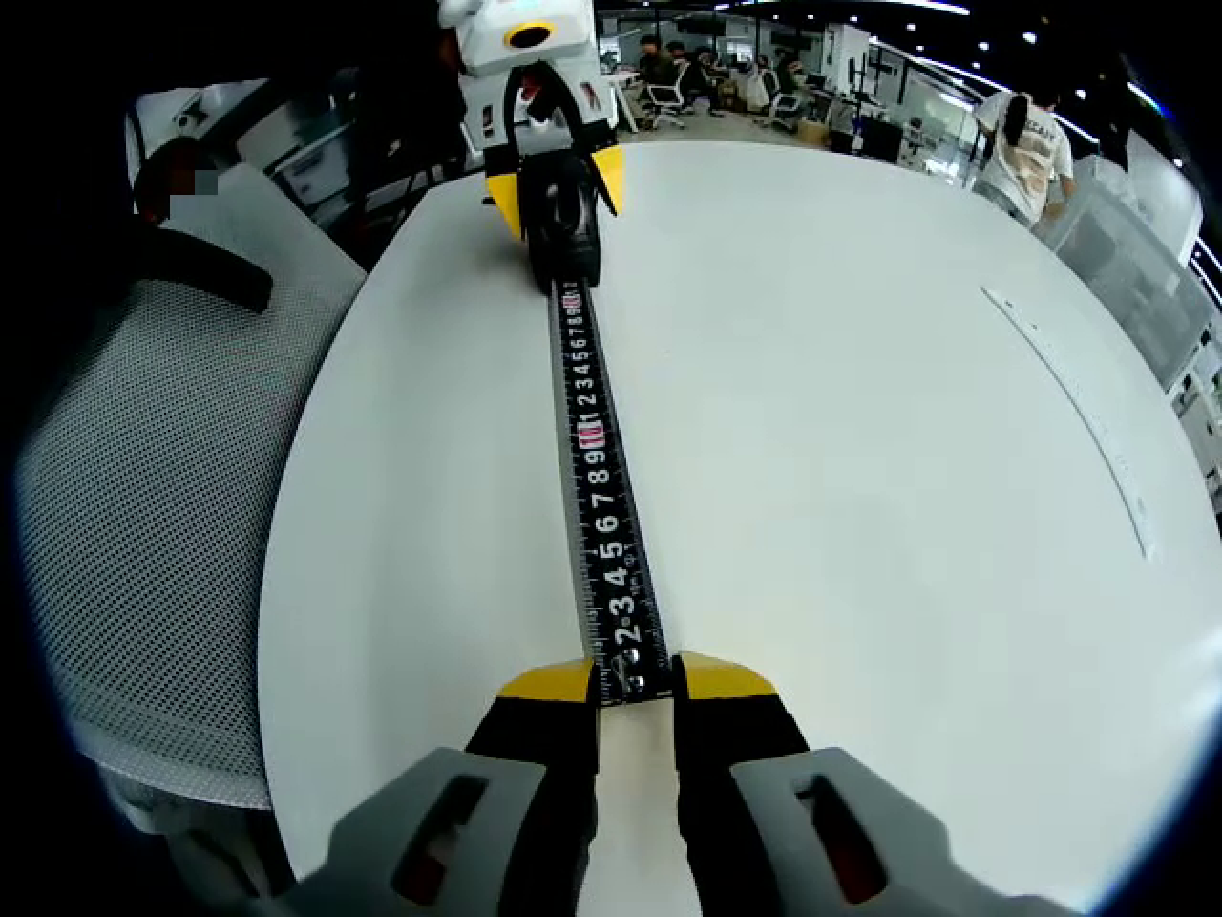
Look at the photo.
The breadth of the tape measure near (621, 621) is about 2.4 cm.
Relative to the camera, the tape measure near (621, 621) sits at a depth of 12.3 cm.
